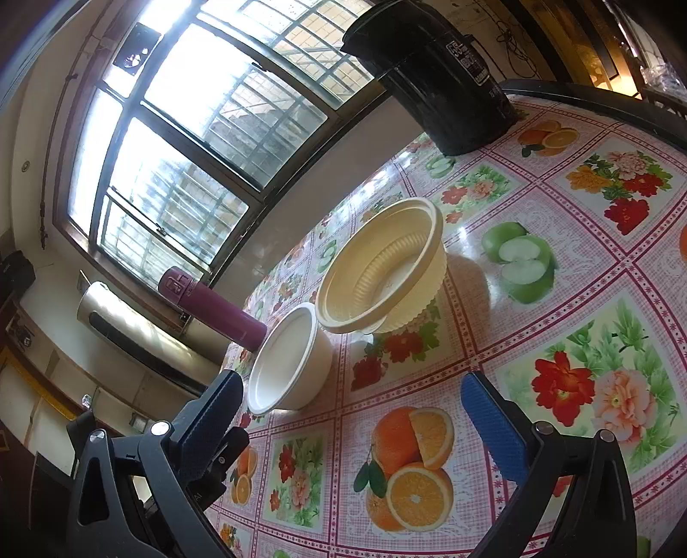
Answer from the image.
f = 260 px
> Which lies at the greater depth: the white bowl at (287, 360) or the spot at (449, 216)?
the white bowl at (287, 360)
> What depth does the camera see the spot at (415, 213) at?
approximately 23.3 cm
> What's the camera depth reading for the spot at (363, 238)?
approximately 28.8 cm
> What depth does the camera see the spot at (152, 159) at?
approximately 112.9 cm
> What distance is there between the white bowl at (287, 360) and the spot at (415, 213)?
approximately 22.1 cm
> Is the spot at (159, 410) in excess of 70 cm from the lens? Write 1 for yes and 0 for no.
1
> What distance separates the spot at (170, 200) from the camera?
approximately 132.9 cm
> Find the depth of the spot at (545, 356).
approximately 11.6 cm
